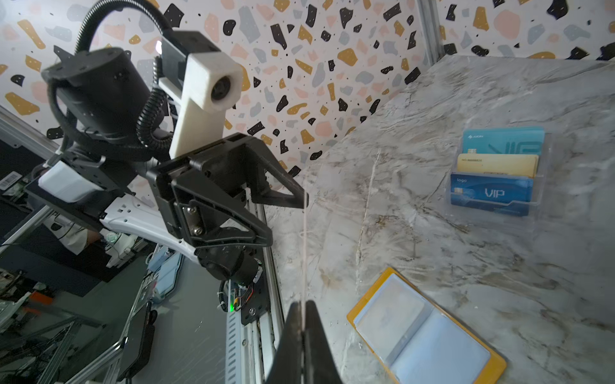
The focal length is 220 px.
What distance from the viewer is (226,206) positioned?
0.507 ft

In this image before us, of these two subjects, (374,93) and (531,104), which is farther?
(374,93)

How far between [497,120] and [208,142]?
20.18 inches

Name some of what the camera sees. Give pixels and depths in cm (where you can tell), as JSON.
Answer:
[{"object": "mustard-yellow card holder", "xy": [423, 332], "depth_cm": 27.3}, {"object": "clear tiered plastic box", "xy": [499, 173]}]

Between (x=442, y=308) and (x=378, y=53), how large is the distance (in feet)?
2.141

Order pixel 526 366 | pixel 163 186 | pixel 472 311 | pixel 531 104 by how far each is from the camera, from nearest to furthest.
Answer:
1. pixel 163 186
2. pixel 526 366
3. pixel 472 311
4. pixel 531 104

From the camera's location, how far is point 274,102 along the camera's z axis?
654 mm

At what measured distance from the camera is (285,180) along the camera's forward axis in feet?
0.641

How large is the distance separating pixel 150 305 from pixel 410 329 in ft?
2.287

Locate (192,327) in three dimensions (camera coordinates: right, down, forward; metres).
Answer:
(-0.270, 0.314, 0.525)

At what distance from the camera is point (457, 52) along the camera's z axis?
0.632m

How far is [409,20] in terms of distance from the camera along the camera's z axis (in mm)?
631

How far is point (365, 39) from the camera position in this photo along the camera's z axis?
63.0cm

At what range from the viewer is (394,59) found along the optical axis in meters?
0.673

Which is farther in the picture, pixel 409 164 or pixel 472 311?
pixel 409 164

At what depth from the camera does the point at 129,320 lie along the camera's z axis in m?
0.668

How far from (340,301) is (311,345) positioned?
1.083ft

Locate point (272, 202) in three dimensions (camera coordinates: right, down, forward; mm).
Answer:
(-32, 12, 221)
